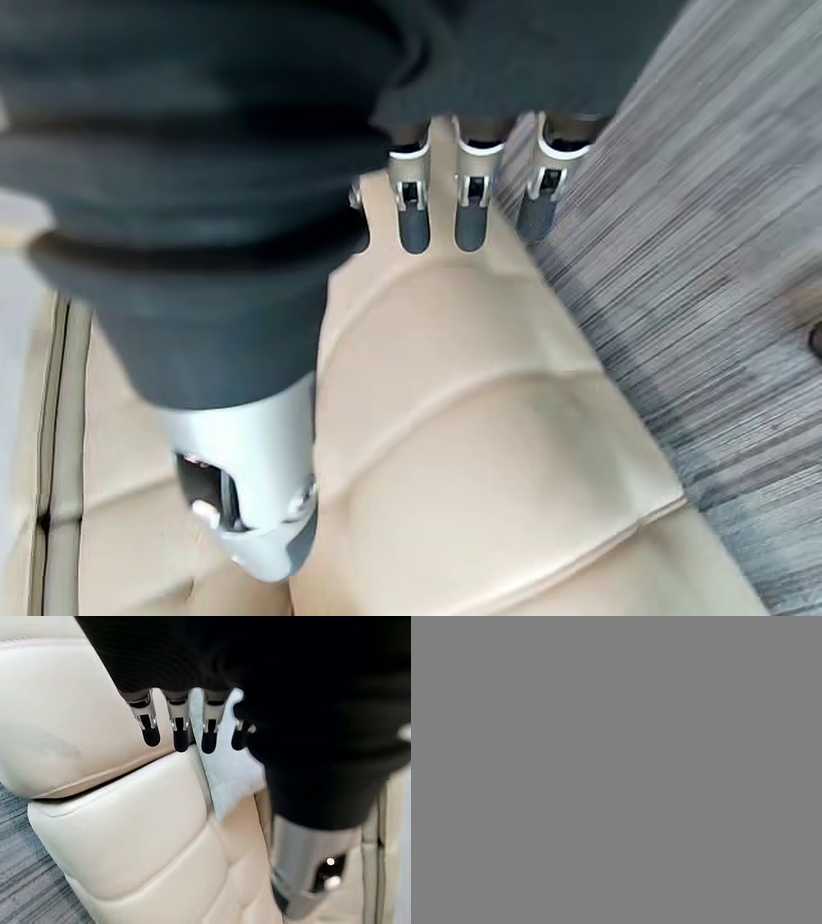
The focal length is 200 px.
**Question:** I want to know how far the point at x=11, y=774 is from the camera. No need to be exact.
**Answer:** 10 inches

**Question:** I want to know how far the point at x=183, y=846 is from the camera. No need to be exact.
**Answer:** 16 inches

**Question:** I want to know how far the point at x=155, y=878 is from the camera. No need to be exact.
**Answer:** 14 inches

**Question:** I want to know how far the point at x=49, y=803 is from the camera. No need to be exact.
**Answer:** 12 inches

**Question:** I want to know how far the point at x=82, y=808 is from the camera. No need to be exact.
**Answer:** 12 inches

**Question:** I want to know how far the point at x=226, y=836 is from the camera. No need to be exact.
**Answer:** 21 inches

